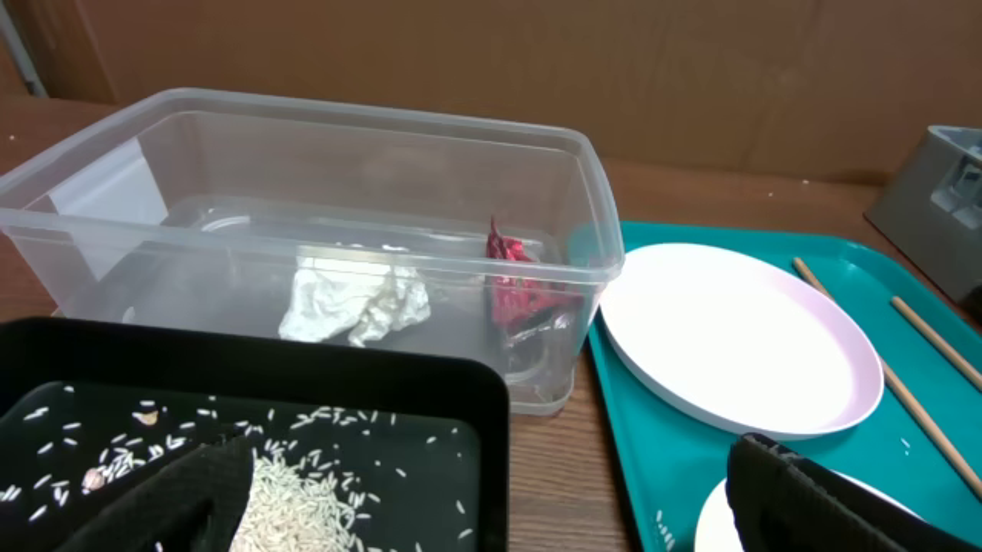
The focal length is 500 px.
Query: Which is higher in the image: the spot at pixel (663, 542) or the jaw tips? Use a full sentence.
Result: In the image, the jaw tips appear higher than the spot at pixel (663, 542).
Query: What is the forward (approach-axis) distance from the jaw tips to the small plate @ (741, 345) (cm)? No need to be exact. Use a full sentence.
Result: Counting only the direction the gripper points, the small plate @ (741, 345) is ahead of the jaw tips by 22 cm.
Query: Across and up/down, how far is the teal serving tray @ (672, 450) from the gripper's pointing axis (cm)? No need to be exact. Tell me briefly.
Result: It's 10 cm to the right and 14 cm down.
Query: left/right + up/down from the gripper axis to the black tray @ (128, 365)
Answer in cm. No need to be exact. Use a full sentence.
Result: It's 20 cm to the left and 9 cm down in the gripper's frame.
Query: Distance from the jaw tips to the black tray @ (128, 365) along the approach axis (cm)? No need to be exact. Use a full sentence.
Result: Depth-wise, along the approach, the black tray @ (128, 365) lies in front of the fingers by 15 cm.
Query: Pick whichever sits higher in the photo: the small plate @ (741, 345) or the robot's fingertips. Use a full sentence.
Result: The small plate @ (741, 345) is higher in the photo.
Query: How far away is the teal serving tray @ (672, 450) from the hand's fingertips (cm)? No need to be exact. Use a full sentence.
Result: From the fingertips, the distance to the teal serving tray @ (672, 450) comes to 22 cm.
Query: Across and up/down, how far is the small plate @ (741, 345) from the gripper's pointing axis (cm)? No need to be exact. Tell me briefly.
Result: Go 18 cm to the right and 13 cm down.
